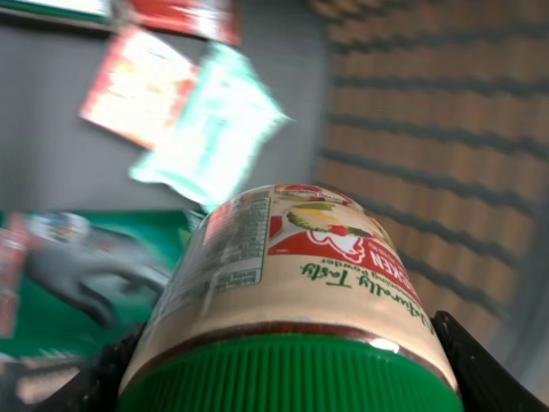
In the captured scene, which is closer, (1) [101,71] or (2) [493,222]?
(2) [493,222]

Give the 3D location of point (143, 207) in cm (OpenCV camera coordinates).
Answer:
(-10.9, 0.1, 31.7)

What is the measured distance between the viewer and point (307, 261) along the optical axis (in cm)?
7.7

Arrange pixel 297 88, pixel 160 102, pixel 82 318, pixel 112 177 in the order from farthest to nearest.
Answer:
pixel 297 88, pixel 112 177, pixel 160 102, pixel 82 318

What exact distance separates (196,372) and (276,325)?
0.015 m

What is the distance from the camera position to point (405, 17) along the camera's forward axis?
0.277m

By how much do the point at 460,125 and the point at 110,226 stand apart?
0.268m

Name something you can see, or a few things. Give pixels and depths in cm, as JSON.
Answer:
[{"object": "grey basket", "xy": [463, 126], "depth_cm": 25.5}]

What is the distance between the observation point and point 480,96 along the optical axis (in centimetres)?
24.4

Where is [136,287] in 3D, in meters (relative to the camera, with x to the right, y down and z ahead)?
(-0.088, 0.053, 0.242)

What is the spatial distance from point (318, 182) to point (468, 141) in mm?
159

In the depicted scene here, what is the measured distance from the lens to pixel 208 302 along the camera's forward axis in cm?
7.2

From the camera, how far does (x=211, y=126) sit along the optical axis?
11.74 inches

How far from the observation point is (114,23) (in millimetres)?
241

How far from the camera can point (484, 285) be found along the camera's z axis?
9.69 inches

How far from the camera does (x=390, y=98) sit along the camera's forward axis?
306 millimetres

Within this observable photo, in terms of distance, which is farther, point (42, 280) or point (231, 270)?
point (42, 280)

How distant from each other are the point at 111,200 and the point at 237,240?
9.82 inches
